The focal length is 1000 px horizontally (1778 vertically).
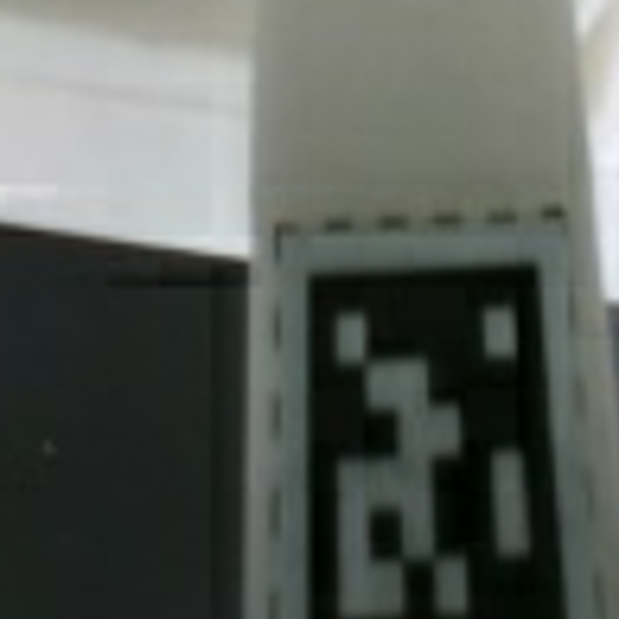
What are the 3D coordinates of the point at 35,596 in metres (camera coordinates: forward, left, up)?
(0.292, 0.077, -0.046)

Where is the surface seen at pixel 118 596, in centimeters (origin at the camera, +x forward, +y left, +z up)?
(29.2, 5.4, -4.6)

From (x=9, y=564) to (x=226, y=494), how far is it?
6.5 cm

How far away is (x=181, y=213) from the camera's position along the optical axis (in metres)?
0.170

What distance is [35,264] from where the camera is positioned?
22.3 centimetres

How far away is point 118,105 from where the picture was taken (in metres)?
0.160

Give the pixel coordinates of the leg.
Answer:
[430,277]

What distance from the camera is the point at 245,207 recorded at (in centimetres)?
16.9

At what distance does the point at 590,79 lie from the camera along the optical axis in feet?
0.501

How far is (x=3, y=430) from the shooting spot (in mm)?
253

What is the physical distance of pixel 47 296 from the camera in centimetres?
22.8

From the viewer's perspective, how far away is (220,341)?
234 mm
